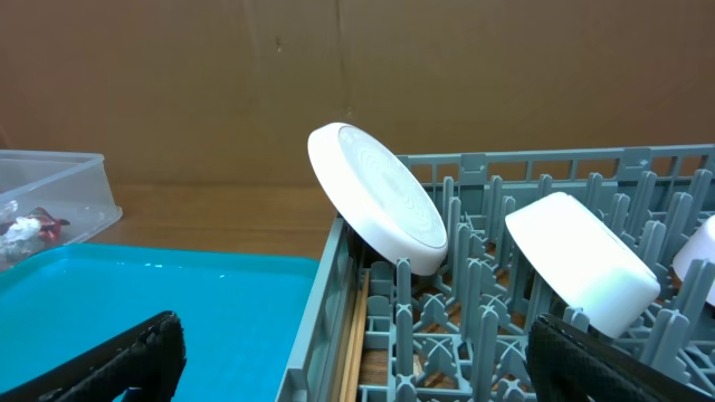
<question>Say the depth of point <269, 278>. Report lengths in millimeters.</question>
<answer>419 millimeters.</answer>
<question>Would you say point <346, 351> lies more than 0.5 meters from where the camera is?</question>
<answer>No.</answer>
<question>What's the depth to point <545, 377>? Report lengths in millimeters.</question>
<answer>86 millimeters.</answer>
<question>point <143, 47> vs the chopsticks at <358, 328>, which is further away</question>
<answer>Point <143, 47>.</answer>
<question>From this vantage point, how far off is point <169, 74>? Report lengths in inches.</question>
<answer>24.7 inches.</answer>
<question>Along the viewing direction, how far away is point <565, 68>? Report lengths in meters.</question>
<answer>0.506 meters.</answer>
